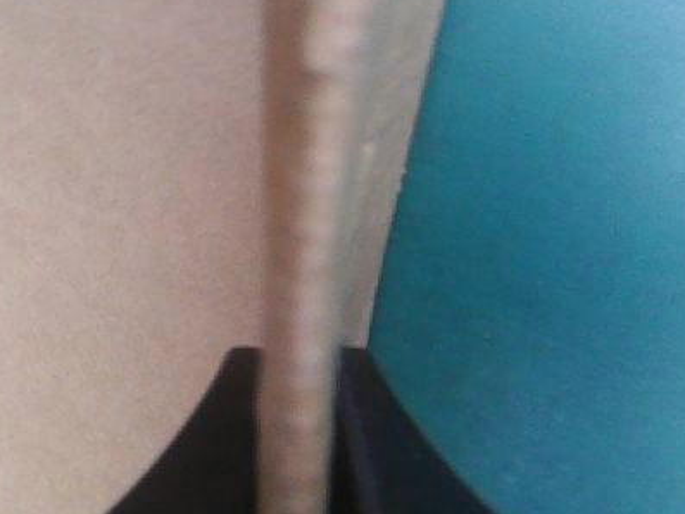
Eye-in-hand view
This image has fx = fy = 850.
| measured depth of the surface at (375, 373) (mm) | 112 |
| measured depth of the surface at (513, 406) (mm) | 162 |
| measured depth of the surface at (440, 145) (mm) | 152 |
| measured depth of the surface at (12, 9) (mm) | 160 |
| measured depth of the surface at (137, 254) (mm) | 170 |
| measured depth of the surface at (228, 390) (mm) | 104 |
